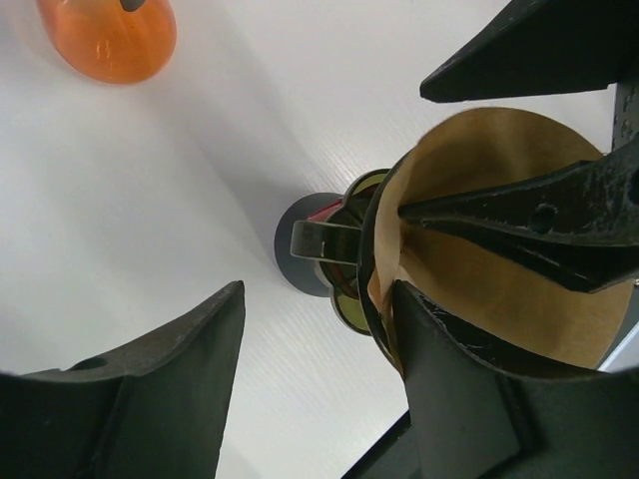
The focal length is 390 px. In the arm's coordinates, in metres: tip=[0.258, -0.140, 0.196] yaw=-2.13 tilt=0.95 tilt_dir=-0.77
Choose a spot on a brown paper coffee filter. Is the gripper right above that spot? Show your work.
Brown paper coffee filter: pixel (484, 147)
Where the gripper would land: (258, 272)
Gap right in the image ≈ 0.063 m
Gap up in the image ≈ 0.055 m
Image right, in the arm's axes = (cos(yaw), sin(yaw)) = (cos(-2.13), sin(-2.13)) = (-0.531, -0.848)
Image up, in the arm's axes = (-sin(yaw), cos(yaw)) = (0.848, -0.531)
Move = gap right × image right + gap up × image up = 0.063 × (-0.531, -0.848) + 0.055 × (0.848, -0.531) = (0.013, -0.083) m
New position = tip + move = (0.258, -0.140) + (0.013, -0.083) = (0.271, -0.223) m
Distance to move = √(0.013² + (-0.083)²) = 0.084 m
Lined up (within 0.02 m)? 0.084 ≥ 0.02, so no
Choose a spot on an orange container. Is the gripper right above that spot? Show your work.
Orange container: pixel (116, 45)
Where the gripper would land: (258, 272)
Gap right in the image ≈ -0.102 m
Gap up in the image ≈ 0.157 m
Image right, in the arm's axes = (cos(yaw), sin(yaw)) = (cos(-2.13), sin(-2.13)) = (-0.531, -0.848)
Image up, in the arm's axes = (-sin(yaw), cos(yaw)) = (0.848, -0.531)
Move = gap right × image right + gap up × image up = -0.102 × (-0.531, -0.848) + 0.157 × (0.848, -0.531) = (0.187, 0.003) m
New position = tip + move = (0.258, -0.140) + (0.187, 0.003) = (0.445, -0.137) m
Distance to move = √(0.187² + 0.003²) = 0.187 m
Lined up (within 0.02 m)? 0.187 ≥ 0.02, so no
